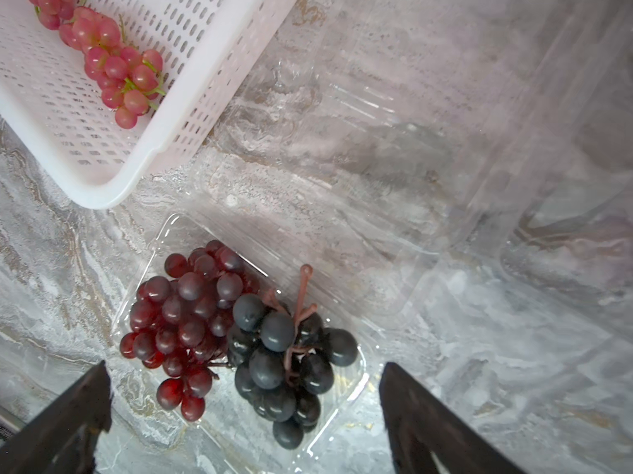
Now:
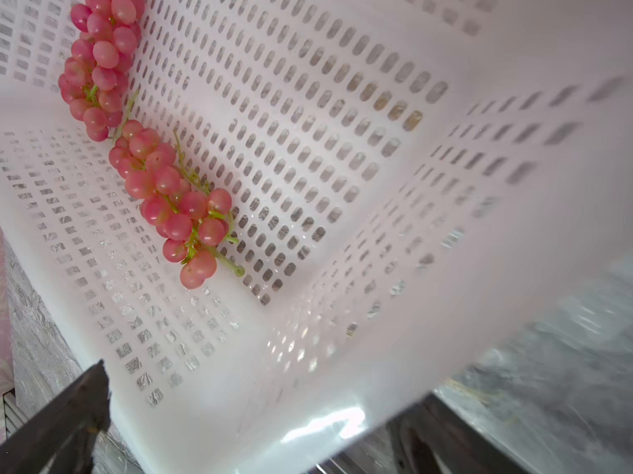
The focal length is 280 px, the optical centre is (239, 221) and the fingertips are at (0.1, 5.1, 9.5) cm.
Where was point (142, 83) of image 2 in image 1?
out of view
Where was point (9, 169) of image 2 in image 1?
out of view
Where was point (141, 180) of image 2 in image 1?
[87, 29]
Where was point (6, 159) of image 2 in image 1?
out of view
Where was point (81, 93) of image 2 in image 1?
out of view
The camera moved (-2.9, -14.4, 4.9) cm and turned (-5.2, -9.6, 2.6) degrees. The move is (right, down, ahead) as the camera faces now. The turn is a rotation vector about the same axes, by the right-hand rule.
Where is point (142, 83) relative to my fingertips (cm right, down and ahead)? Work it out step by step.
In image 1: out of view, so can't triangulate
Depth by eye ≈ 25.3 cm
Right of the camera ≈ -8.8 cm
Down from the camera ≈ -11.6 cm
From the fingertips = (right, down, depth) − fingertips = (-8.8, -11.6, 25.3) − (0.1, 5.1, 9.5) = (-8.9, -16.7, 15.8) cm
Between the fingers? no
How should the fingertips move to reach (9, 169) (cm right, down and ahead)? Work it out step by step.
In image 1: out of view, so can't triangulate
Depth by eye ≈ 22.2 cm
Right of the camera ≈ -18.3 cm
Down from the camera ≈ -3.8 cm
From the fingertips = (right, down, depth) − fingertips = (-18.3, -3.8, 22.2) − (0.1, 5.1, 9.5) = (-18.4, -8.9, 12.7) cm
Between the fingers? no
